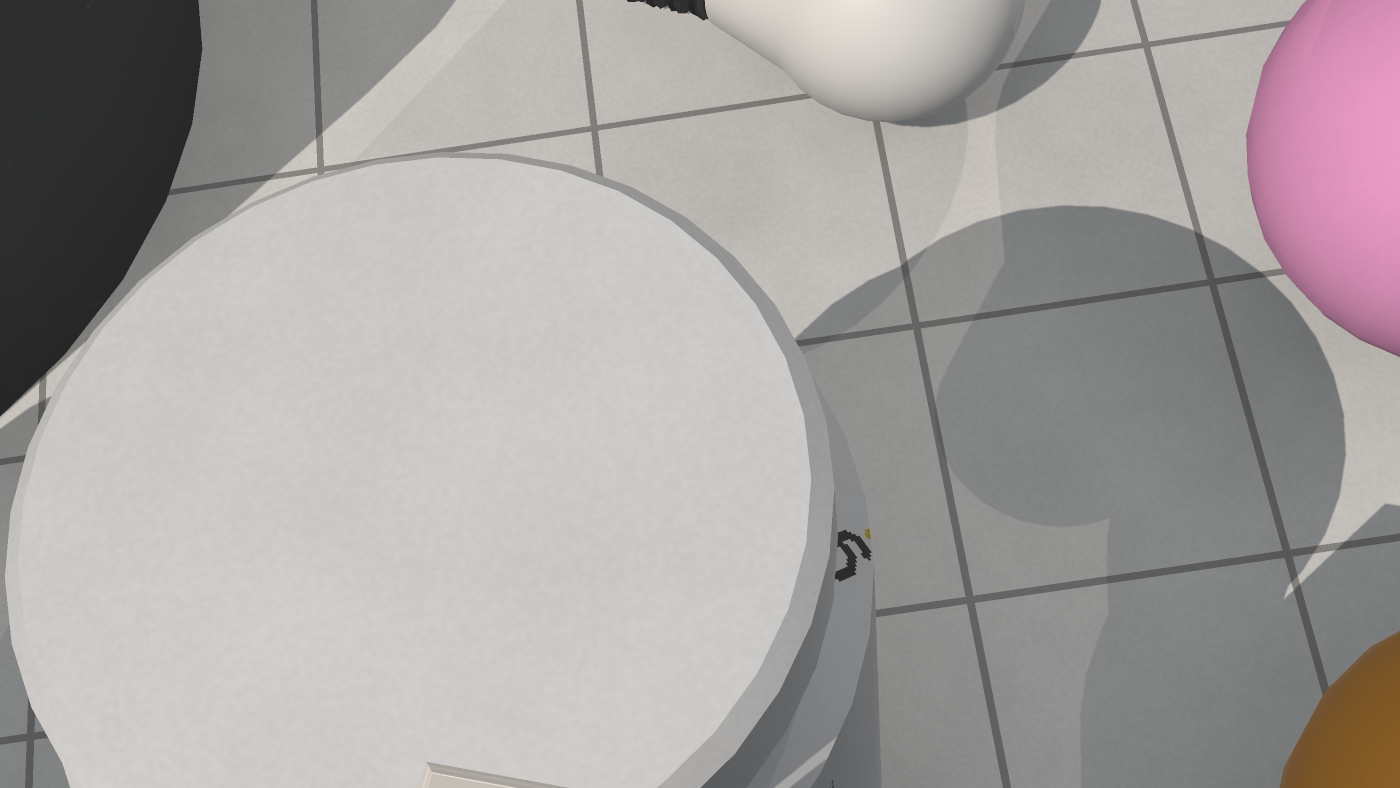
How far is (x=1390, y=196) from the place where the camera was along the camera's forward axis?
287mm

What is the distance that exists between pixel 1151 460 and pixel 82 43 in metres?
0.183

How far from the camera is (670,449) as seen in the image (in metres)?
0.187

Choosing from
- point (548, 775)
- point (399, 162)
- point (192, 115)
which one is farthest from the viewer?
point (192, 115)

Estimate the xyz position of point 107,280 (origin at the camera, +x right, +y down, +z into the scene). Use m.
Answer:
(-0.103, -0.020, 0.358)

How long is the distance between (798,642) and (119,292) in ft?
0.710

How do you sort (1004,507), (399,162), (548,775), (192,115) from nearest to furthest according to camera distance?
1. (548,775)
2. (399,162)
3. (1004,507)
4. (192,115)

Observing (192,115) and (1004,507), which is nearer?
(1004,507)

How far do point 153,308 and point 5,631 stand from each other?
0.154 metres

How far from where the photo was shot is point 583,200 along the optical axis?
0.200 metres

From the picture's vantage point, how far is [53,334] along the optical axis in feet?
1.149

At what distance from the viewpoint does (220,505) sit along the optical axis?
0.617 feet

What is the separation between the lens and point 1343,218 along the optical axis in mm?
294

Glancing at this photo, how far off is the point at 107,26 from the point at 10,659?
10.4 cm

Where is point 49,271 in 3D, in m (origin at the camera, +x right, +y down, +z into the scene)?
(-0.108, -0.020, 0.342)

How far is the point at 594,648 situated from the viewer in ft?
0.585

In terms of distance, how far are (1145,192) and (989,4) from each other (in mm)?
45

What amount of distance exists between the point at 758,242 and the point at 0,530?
135 mm

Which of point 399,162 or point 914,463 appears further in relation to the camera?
point 914,463

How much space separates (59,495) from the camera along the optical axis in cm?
19.0

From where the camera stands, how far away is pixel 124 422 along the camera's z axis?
0.633ft

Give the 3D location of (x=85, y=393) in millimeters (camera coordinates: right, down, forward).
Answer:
(-58, 0, 195)
